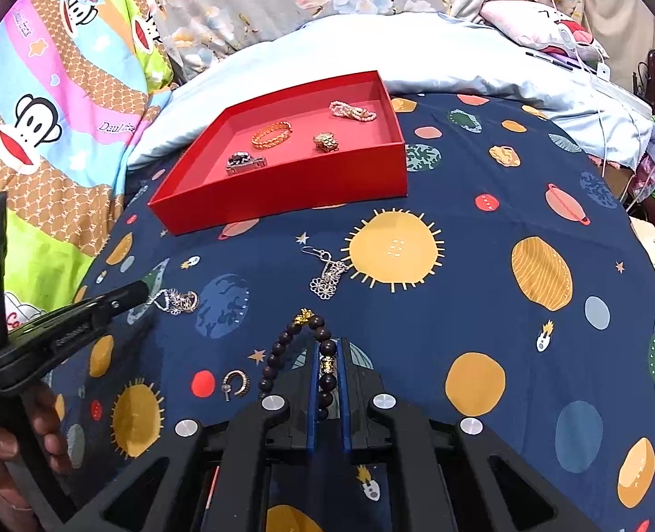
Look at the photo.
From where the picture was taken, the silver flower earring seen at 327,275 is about 19 cm away.
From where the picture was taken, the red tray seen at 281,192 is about 22 cm away.
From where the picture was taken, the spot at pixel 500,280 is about 15 cm away.
